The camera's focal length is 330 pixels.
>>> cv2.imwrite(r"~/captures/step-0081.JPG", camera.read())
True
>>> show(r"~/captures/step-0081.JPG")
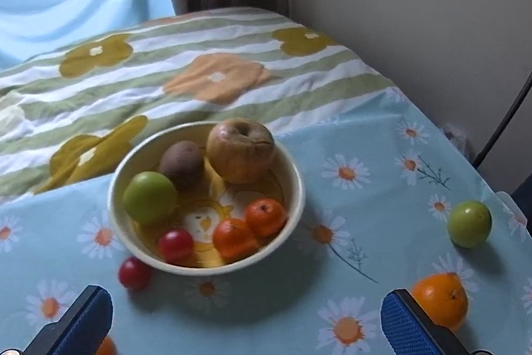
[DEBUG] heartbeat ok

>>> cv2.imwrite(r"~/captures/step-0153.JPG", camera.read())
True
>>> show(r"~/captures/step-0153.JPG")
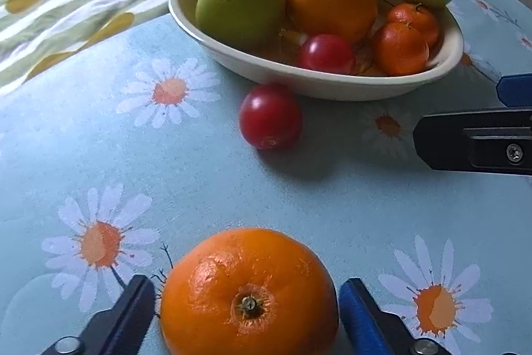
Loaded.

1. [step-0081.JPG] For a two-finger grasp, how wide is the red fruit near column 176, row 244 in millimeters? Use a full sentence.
A grasp on the red fruit near column 176, row 244 requires a jaw opening of about 32 mm.
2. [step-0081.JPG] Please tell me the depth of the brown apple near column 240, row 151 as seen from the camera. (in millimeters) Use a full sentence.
Relative to the camera, the brown apple near column 240, row 151 sits at a depth of 312 mm.
